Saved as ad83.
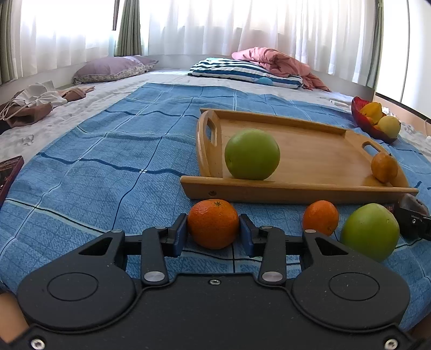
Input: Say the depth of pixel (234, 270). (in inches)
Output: 5.3 inches
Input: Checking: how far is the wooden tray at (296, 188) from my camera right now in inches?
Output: 7.6 inches
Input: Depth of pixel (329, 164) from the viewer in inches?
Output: 11.1 inches
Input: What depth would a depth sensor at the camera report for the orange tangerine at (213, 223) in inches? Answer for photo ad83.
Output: 5.1 inches
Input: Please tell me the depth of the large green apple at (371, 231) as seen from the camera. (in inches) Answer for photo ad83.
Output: 4.8 inches
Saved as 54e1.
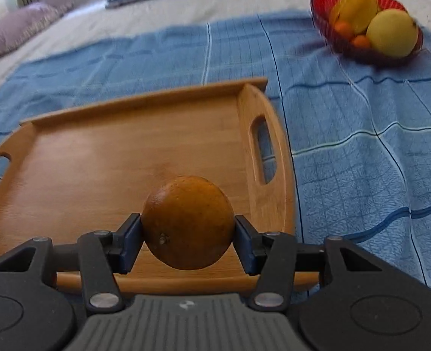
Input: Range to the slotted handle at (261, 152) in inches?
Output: 10.4 inches
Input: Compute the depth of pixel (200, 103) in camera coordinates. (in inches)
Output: 13.4 inches
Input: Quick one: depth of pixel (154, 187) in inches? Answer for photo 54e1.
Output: 10.3 inches
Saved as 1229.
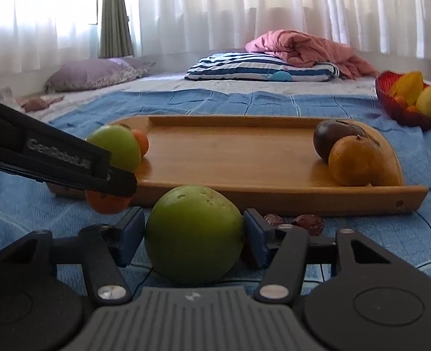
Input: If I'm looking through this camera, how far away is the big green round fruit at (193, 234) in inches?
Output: 4.7 inches
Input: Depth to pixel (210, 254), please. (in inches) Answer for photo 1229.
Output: 4.7 inches
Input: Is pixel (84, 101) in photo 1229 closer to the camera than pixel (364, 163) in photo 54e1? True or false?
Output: False
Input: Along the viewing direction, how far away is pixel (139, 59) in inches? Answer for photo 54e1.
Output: 18.5 inches
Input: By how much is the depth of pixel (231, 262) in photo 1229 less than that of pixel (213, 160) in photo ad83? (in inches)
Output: 4.1 inches
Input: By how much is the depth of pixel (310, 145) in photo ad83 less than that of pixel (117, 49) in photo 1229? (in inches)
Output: 50.2 inches
